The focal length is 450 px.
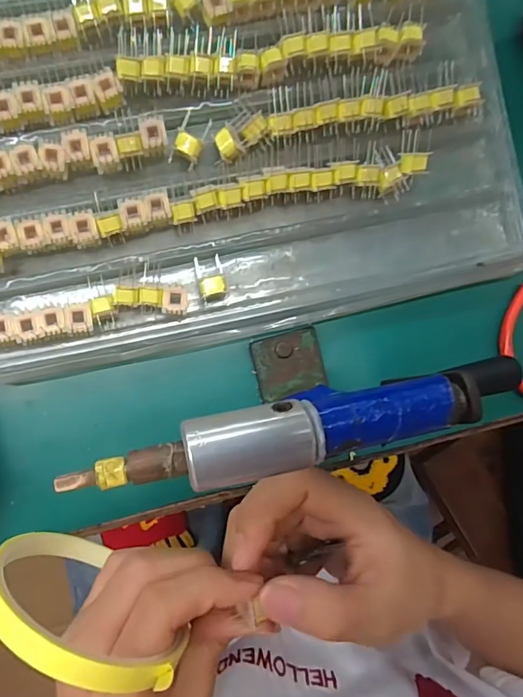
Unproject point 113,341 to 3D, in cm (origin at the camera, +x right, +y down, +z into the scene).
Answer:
(-8.3, -0.3, 24.4)

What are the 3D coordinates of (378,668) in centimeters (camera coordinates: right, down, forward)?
(8.2, 22.8, 31.3)

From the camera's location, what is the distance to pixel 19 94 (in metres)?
0.23

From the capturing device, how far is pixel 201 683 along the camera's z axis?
188 mm

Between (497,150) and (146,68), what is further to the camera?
(497,150)

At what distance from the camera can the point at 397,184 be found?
0.912 ft

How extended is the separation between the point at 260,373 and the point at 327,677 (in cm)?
22.7

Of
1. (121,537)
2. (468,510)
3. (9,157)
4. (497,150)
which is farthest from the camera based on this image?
(468,510)

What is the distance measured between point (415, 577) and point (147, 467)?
0.492ft

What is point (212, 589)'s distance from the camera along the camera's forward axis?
0.17m

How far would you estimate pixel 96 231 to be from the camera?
0.24 metres

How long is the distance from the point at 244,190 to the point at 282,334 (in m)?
0.08

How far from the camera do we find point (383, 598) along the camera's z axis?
19.0cm

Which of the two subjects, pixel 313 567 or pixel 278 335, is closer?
pixel 313 567

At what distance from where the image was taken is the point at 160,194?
24.7 centimetres

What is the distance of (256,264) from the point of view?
27.3 cm

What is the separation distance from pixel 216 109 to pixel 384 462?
0.33 metres

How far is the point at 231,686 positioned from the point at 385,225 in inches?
11.94

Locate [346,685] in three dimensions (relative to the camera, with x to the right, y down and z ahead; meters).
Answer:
(0.057, 0.236, 0.304)

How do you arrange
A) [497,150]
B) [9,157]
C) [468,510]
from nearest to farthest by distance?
1. [9,157]
2. [497,150]
3. [468,510]

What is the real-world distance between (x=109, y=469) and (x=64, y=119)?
0.21 m

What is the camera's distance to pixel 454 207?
30.1cm
